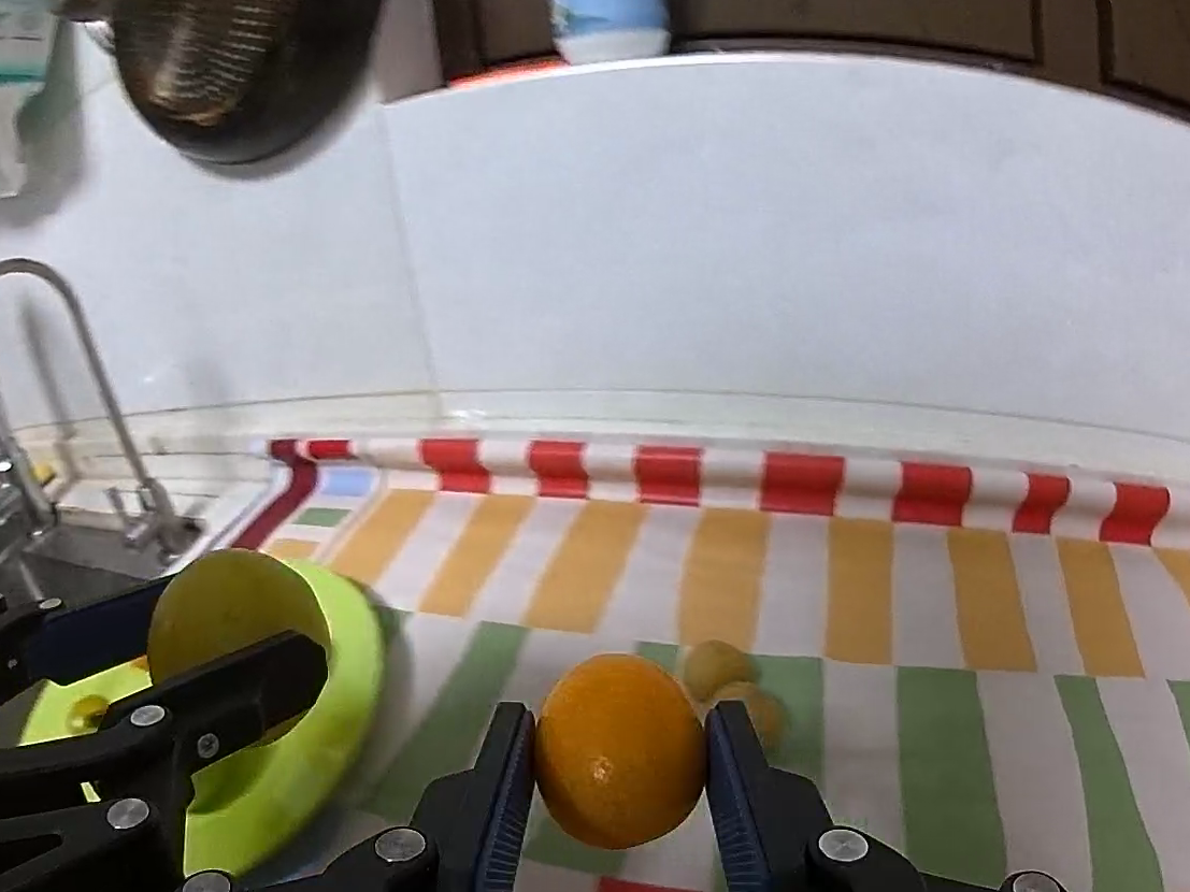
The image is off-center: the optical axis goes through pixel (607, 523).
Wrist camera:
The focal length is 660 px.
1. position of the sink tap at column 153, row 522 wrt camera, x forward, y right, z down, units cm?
(40.2, -34.3, -1.4)
